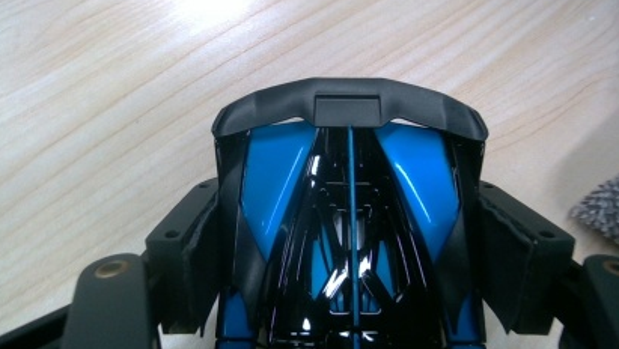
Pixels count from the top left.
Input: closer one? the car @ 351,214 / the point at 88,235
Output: car @ 351,214
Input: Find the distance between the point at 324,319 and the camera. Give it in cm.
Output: 7
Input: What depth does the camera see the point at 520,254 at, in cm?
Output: 6
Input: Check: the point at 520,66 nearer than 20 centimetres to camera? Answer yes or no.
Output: Yes.
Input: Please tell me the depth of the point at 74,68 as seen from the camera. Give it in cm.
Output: 13
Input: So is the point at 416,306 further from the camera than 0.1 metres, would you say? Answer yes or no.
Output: No.
